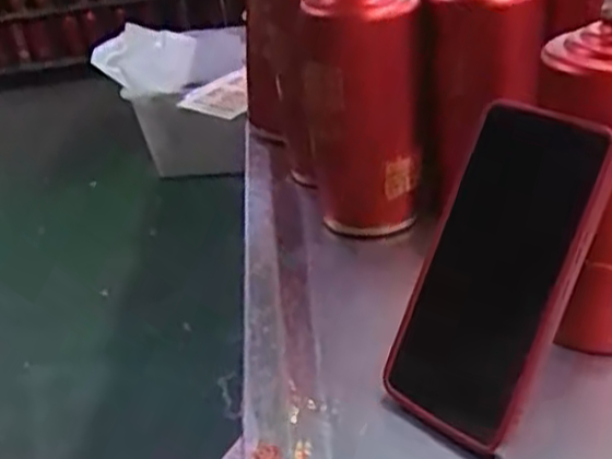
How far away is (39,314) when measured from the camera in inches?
79.61

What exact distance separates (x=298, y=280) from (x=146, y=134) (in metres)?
1.906

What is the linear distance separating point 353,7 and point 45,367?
63.61 inches

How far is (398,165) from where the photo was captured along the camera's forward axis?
578 millimetres

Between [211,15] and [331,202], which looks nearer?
[331,202]

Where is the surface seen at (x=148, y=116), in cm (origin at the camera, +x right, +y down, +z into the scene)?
(-44.1, -31.7, 233.4)

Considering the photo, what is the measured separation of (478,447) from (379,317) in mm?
137

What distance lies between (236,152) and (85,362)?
588 mm

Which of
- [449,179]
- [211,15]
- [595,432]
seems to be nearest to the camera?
[595,432]

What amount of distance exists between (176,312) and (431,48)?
1.298 m

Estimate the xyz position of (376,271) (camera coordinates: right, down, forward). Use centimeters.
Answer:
(4.9, 2.9, 56.8)

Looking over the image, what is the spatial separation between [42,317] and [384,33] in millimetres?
1657

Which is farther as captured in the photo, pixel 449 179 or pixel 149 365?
pixel 149 365

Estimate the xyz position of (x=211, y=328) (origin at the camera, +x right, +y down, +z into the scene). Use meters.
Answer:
(-0.190, 0.199, 1.673)

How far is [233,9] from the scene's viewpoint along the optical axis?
235.2 centimetres

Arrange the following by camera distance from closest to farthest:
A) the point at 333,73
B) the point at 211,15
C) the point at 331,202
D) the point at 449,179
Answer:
the point at 333,73 < the point at 331,202 < the point at 449,179 < the point at 211,15

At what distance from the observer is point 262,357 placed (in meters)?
0.488

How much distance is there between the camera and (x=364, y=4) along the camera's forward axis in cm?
53.2

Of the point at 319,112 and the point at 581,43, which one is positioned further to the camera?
the point at 319,112

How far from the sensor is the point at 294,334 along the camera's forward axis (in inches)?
19.96

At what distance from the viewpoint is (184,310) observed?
1.741 meters

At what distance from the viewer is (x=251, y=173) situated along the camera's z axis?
71.6 centimetres

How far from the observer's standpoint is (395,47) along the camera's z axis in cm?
54.5
